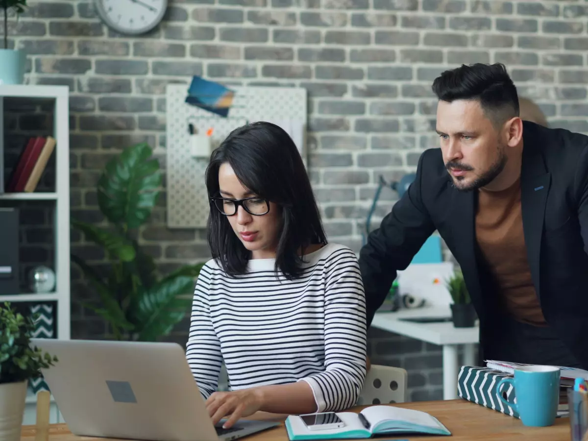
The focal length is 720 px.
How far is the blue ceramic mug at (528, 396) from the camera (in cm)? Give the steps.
Edge pixels: (496, 394), (559, 394)
Real size ~ 10.8 cm
Size in pixels = 559 - 496 = 63 px
Depth = focal length * real size / size in pixels = 720 * 10.8 / 63 = 123.4 cm
